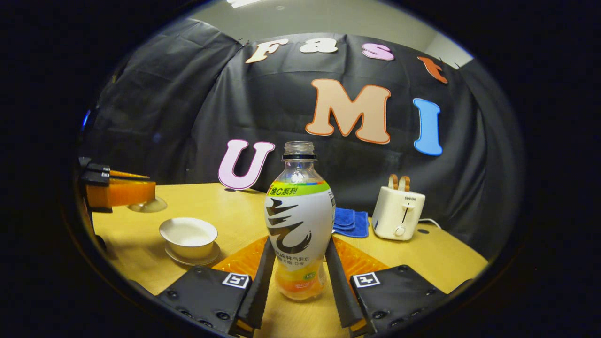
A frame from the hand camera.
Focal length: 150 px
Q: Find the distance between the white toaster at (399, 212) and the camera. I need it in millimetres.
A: Around 354 mm
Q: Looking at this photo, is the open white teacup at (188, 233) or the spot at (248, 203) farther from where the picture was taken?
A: The spot at (248, 203)
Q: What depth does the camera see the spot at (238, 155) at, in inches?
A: Around 27.1 in
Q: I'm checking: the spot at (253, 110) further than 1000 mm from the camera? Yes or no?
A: No
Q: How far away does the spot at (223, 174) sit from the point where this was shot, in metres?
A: Around 0.687 m
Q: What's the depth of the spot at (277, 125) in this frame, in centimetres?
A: Around 67.0 cm
